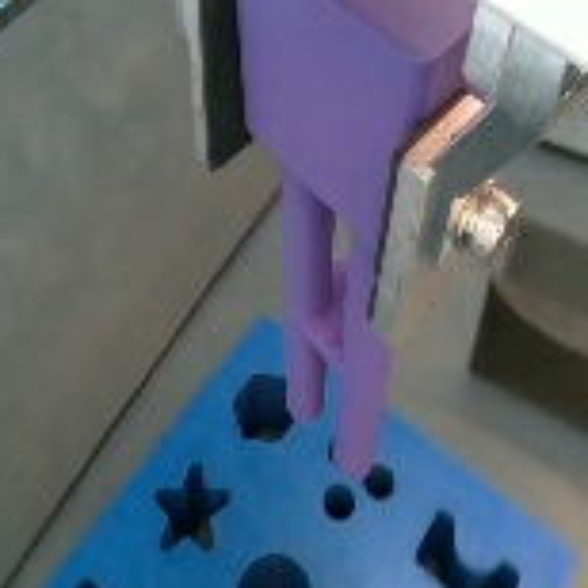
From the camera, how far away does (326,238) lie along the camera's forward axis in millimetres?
188

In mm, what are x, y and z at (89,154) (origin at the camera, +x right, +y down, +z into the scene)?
(-153, -78, 447)

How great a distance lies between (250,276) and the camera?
51.3 cm

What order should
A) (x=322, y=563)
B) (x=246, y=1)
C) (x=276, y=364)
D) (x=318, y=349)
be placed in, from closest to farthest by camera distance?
(x=246, y=1) < (x=318, y=349) < (x=322, y=563) < (x=276, y=364)

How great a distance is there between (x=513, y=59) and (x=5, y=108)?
401mm

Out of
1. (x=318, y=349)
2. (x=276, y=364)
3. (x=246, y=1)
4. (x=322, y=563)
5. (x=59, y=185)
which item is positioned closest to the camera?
(x=246, y=1)

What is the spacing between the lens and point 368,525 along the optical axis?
341 millimetres

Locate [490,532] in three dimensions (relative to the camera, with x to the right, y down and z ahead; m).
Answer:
(0.111, 0.101, 0.336)

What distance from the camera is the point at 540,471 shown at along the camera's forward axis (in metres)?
0.412

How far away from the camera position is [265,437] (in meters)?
0.427

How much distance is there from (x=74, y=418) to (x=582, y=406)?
1.166 feet

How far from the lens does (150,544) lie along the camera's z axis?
33.8 centimetres

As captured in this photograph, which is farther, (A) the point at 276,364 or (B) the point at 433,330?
(B) the point at 433,330

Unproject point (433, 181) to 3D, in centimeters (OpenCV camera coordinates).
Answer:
(2.5, -1.5, 11.0)

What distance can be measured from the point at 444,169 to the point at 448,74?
16 mm

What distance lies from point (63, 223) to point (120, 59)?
11.5 cm

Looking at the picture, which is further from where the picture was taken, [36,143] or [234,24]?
[36,143]

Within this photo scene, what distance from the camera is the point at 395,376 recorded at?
1.495 ft

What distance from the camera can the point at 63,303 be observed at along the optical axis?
1.378 feet

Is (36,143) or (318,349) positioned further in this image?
(36,143)

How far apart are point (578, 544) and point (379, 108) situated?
0.344 meters

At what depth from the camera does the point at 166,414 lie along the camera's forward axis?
443mm

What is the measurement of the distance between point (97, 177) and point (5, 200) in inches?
2.72
